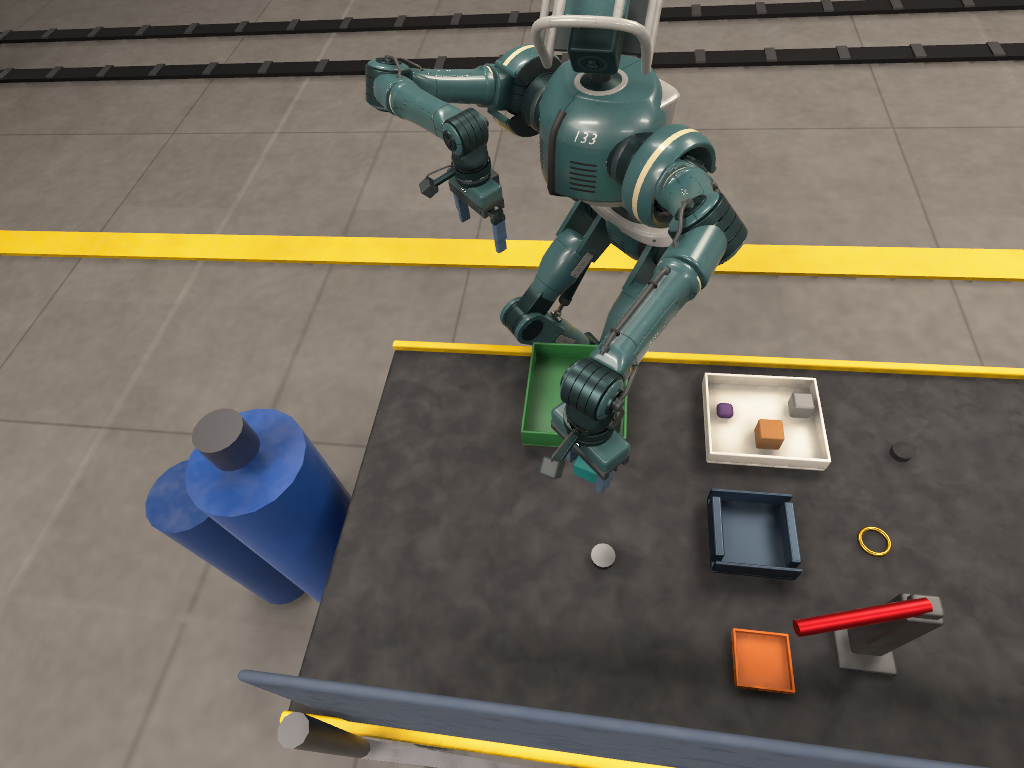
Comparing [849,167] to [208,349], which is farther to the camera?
[849,167]

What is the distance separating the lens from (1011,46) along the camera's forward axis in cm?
299.5

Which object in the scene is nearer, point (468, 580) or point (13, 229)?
point (468, 580)

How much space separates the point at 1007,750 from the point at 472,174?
44.91 inches

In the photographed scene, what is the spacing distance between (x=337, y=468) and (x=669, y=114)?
146.1 centimetres

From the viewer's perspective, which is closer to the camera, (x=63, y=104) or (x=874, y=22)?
(x=874, y=22)

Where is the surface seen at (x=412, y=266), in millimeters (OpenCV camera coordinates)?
(-413, -488, 2535)

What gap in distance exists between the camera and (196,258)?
2668mm

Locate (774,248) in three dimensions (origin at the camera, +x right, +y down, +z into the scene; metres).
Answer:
(1.024, -0.529, 2.382)

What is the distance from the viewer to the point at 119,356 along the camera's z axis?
7.862 feet

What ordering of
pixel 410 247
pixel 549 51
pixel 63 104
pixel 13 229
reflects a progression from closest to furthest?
1. pixel 549 51
2. pixel 410 247
3. pixel 13 229
4. pixel 63 104

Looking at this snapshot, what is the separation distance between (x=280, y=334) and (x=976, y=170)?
2.939 metres

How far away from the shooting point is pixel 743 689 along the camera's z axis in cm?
88.6

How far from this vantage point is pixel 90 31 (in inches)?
159.79

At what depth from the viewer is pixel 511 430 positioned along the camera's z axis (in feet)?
3.840

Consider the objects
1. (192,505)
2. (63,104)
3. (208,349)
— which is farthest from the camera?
(63,104)

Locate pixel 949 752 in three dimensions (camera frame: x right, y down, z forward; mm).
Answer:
(589, 496, 822)

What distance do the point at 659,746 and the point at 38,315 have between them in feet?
9.838

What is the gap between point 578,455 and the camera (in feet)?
3.026

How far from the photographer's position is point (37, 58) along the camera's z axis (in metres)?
3.964

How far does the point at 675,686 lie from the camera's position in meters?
0.896

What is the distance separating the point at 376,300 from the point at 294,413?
568 mm

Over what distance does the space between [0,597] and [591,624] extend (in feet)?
6.371
